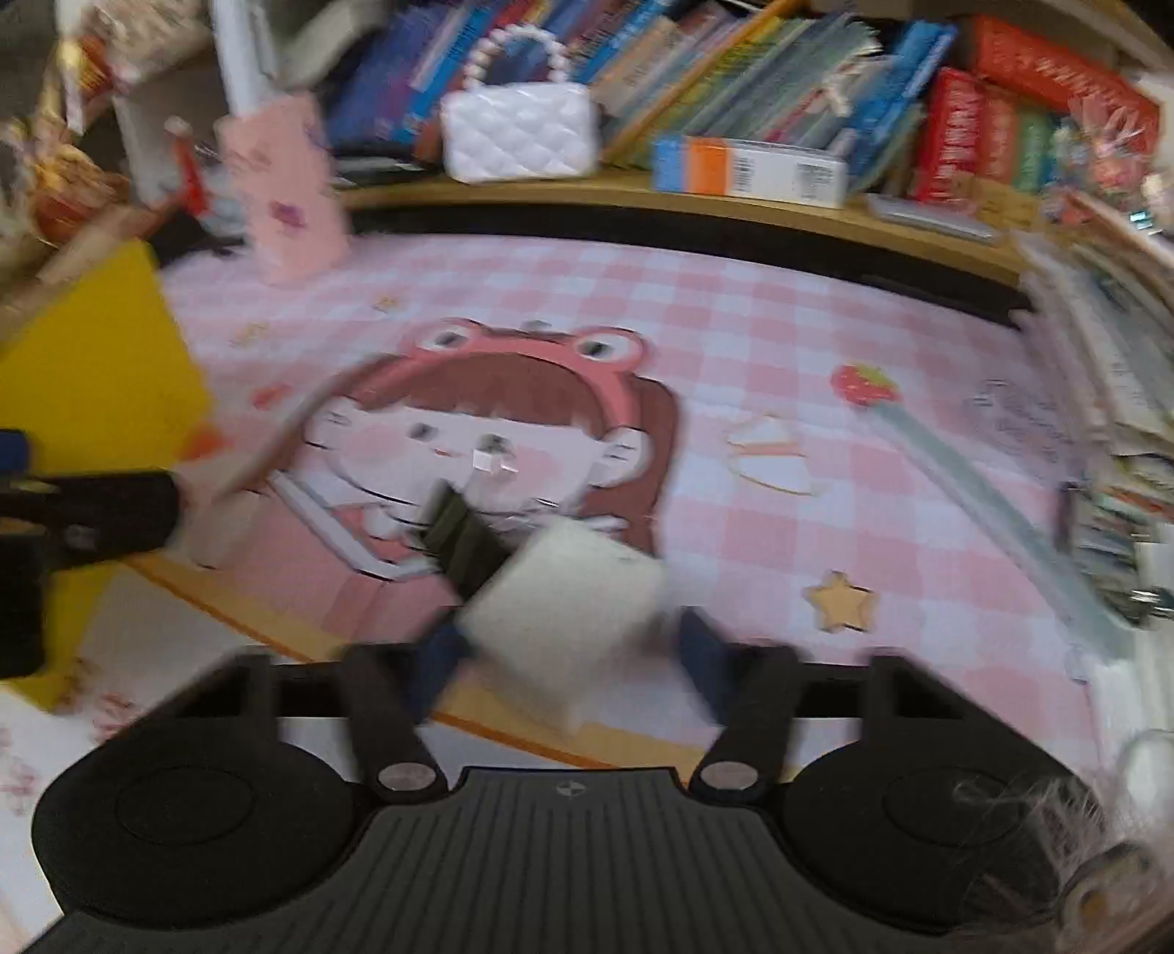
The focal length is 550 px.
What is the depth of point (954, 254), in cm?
31.6
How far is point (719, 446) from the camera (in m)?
0.24
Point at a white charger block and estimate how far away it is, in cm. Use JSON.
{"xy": [577, 594], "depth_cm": 15.4}
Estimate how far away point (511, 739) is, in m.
0.15
